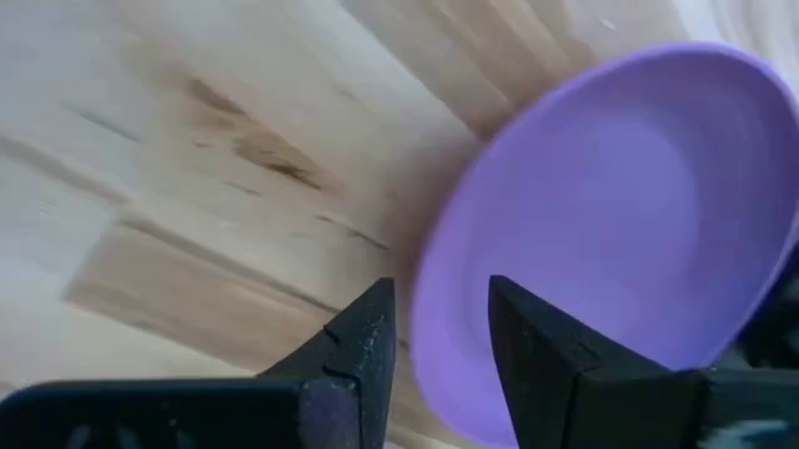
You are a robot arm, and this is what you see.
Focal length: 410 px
### What's the lateral misalignment of the purple plate at pixel <624, 237> relative to the jaws? I need it in millimetres.
98 millimetres to the right.

### depth of the purple plate at pixel <624, 237>
I need it in millimetres.
202 millimetres.

